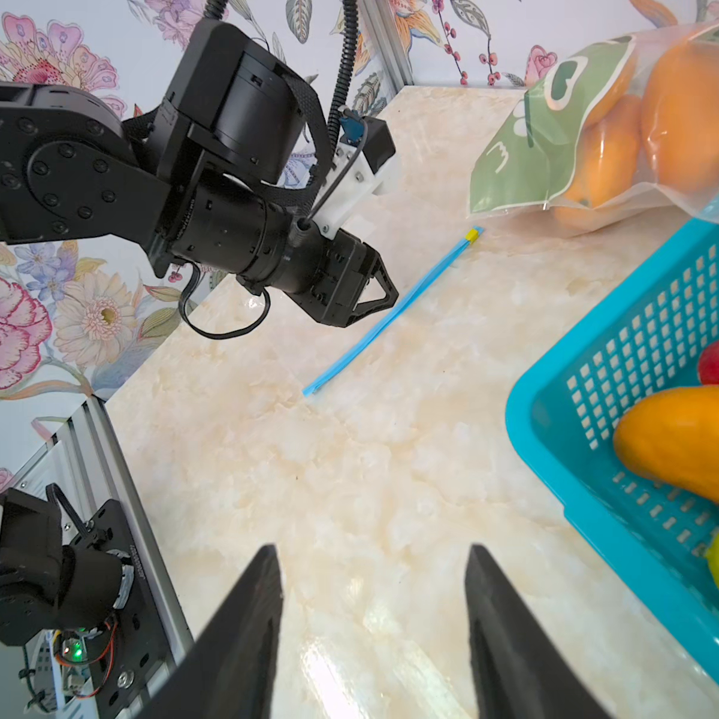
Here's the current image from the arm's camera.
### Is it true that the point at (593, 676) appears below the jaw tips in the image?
yes

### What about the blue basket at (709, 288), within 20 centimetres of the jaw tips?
no

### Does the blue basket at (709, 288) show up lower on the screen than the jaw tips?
no

